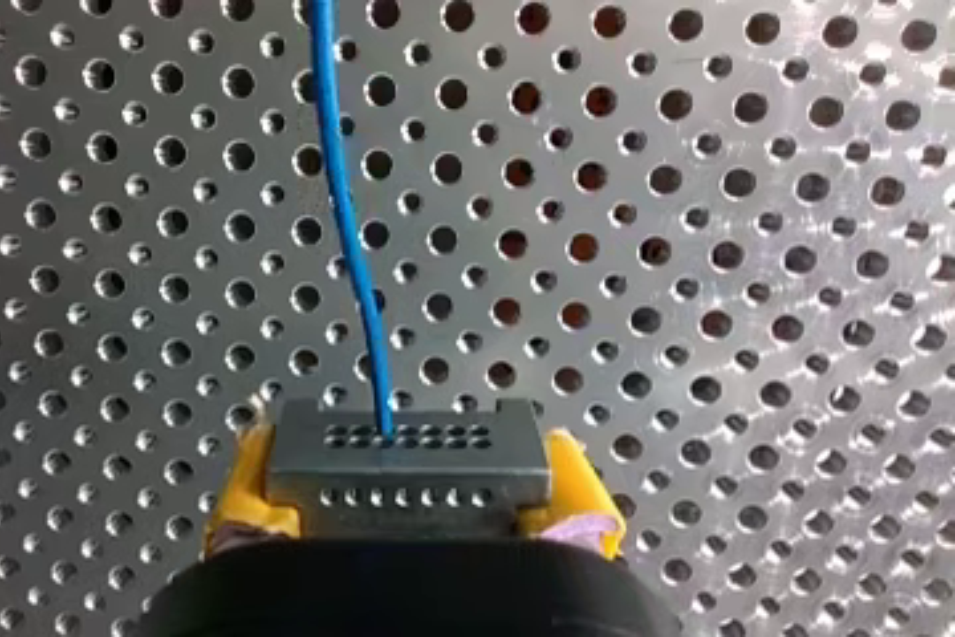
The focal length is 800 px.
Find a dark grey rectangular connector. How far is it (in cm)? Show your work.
Location: (441, 481)
Edges: (269, 469), (547, 469)
Apparent size = 547 - 269 = 278 px
Actual size ≈ 4.0 cm
Distance from the camera = focal length * actual size / apparent size = 800 * 4.0 / 278 = 11.5 cm
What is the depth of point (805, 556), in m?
0.250
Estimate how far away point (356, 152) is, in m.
0.227
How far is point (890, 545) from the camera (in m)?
0.247
